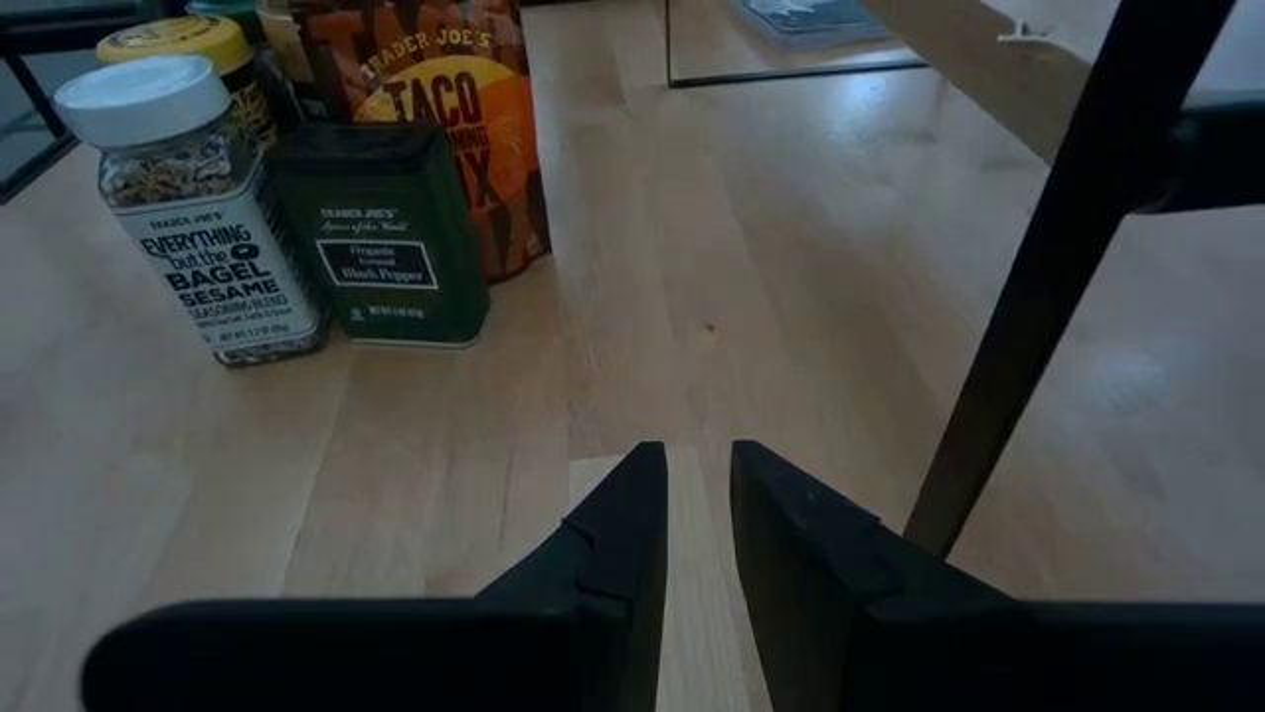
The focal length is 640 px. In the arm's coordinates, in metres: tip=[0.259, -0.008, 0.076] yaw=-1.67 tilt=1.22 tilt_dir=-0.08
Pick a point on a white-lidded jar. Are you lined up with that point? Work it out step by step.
White-lidded jar: pixel (182, 186)
Spot straight below the gripper: (695, 680)
Offset right in the picture ≈ -0.159 m
Offset up in the picture ≈ 0.123 m
Picture right, in the arm's axes = (cos(yaw), sin(yaw)) = (cos(-1.67), sin(-1.67)) = (-0.099, -0.995)
Picture up, in the arm's axes = (-sin(yaw), cos(yaw)) = (0.995, -0.099)
Move = offset right * picture right + offset up * picture up = -0.159 * (-0.099, -0.995) + 0.123 * (0.995, -0.099) = (0.138, 0.146) m
New position = tip + move = (0.259, -0.008) + (0.138, 0.146) = (0.397, 0.138) m
Length of the move = sqrt(0.138^2 + 0.146^2) = 0.201 m
Lined up (within 0.02 m)? 0.201 >= 0.02, so no
